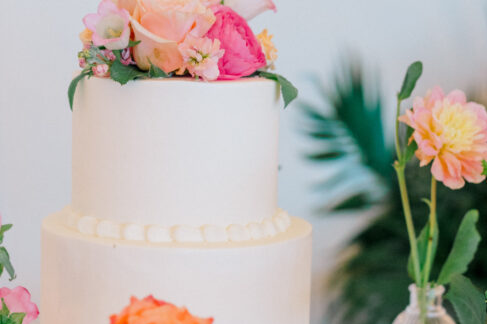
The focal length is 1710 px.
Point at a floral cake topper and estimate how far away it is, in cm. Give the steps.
Location: (180, 35)
Opposite edges: (81, 37), (268, 33)
Span in pixels = √((268 − 81)² + (37 − 33)²) = 187 px
True span ≈ 15.0 cm
Depth = focal length × true span ÷ span in pixels = 1710 × 15.0 ÷ 187 = 137.2 cm
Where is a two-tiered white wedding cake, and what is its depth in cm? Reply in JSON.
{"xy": [181, 230], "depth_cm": 139.0}
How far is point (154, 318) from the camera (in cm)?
110.3
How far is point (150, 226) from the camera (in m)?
1.394
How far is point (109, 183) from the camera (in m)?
1.411
